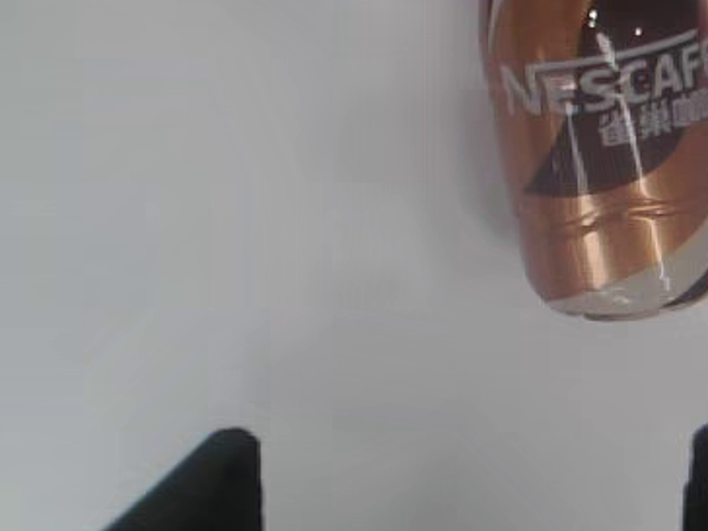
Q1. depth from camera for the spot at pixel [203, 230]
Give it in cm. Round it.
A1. 28 cm

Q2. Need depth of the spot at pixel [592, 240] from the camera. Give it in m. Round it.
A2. 0.23 m

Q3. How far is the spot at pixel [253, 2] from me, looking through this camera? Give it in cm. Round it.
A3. 26 cm

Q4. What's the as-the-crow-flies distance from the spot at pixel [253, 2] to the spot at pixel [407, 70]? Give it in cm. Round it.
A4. 4 cm

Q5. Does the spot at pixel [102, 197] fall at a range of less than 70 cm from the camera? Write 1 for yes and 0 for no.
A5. 1

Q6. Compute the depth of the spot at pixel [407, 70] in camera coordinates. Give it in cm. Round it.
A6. 26 cm

